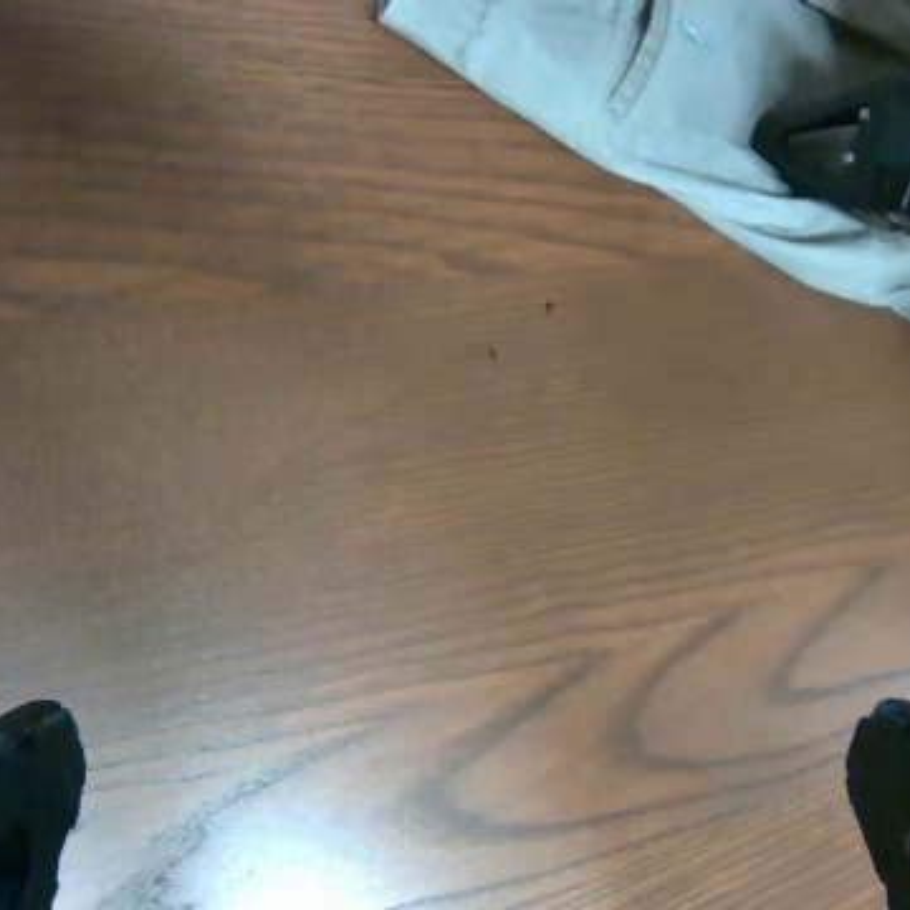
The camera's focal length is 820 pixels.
How far from the tips of my gripper is the cloth at (x=648, y=79) in centimetres? Just the number.
Answer:
39.5
